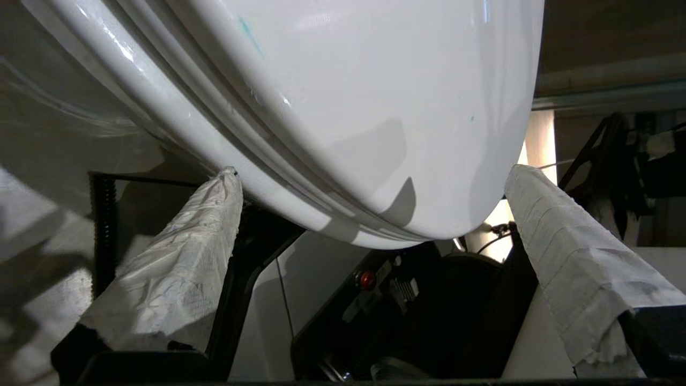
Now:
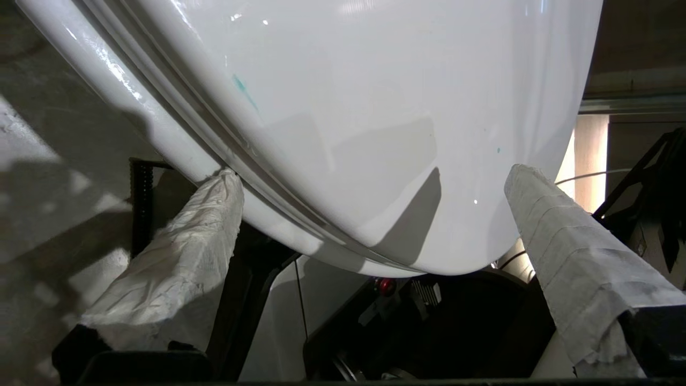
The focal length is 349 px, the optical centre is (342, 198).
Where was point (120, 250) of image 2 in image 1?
[82, 270]
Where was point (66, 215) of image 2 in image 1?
[18, 236]
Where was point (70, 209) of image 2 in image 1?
[23, 230]
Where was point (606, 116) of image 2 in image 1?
[551, 111]
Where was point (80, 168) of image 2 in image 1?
[32, 184]
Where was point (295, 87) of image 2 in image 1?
[293, 39]
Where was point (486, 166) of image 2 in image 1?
[462, 136]
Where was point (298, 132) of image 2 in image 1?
[298, 83]
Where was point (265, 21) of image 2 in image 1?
out of view
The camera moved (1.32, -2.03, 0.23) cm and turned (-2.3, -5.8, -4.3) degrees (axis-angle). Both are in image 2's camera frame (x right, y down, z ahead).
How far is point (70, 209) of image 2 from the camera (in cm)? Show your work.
Match in image 1: (23, 230)
Lens distortion: small
With the camera's turn undone = (23, 230) rotated by (2.3, 5.8, 4.3) degrees = (82, 193)
Disparity in y = 193 − 209 = -16 px
Pixels from centre = 193 − 198 = -5 px
Depth = (focal length × move down − pixels from centre × move ahead) ÷ disparity = (349 × (-2.03) − (-5) × 0.23) ÷ (-16) = (-708.47 − (-1.15)) ÷ (-16) = -707.32 ÷ (-16) = 44.2 cm
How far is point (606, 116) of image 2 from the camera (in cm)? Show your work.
Match in image 1: (551, 111)
Lens distortion: small
With the camera's turn undone = (551, 111) rotated by (2.3, 5.8, 4.3) degrees = (612, 108)
Disparity in y = 108 − 116 = -8 px, too small to triangulate
Depth by eye ≈ 107.0 cm
